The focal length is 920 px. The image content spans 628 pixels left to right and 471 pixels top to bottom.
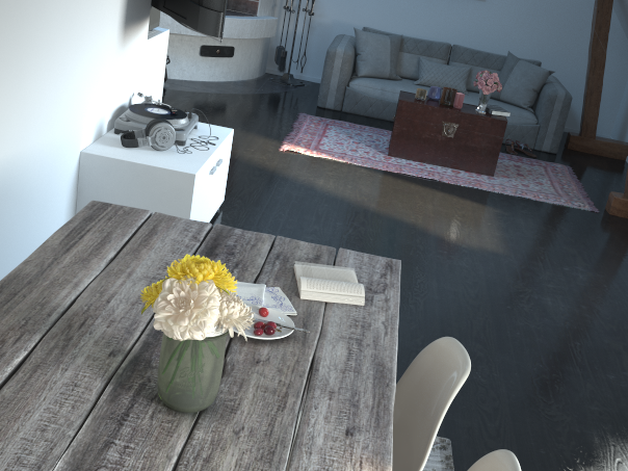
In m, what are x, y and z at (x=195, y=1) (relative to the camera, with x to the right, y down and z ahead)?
(-0.65, -1.28, 5.15)

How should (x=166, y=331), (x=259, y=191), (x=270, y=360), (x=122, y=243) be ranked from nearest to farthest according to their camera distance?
(x=166, y=331)
(x=270, y=360)
(x=122, y=243)
(x=259, y=191)

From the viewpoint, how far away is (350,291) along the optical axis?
2859mm

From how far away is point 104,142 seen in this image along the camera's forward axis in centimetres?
499

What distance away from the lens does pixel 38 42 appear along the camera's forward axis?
394cm

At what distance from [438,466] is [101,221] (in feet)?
5.10

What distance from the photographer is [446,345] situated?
2702mm

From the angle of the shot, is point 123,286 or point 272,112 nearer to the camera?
point 123,286

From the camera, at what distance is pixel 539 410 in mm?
4071

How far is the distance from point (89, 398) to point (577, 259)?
4662mm

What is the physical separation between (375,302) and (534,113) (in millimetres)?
6871

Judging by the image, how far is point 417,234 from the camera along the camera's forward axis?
6.07 metres

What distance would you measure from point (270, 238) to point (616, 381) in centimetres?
216

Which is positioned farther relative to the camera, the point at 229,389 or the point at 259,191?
the point at 259,191

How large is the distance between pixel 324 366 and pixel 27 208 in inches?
87.4

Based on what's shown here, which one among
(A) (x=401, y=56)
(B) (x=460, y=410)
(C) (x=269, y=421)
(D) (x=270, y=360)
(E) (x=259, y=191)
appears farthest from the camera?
(A) (x=401, y=56)

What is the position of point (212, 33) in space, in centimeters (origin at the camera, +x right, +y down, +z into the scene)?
(-55, -109, 505)

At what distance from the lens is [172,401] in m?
2.07

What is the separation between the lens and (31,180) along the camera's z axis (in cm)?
415

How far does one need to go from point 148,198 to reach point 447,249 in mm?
2048

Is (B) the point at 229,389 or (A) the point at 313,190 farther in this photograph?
(A) the point at 313,190

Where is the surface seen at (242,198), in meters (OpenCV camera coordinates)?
(-0.47, -0.25, 6.15)

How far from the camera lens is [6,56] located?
364 cm
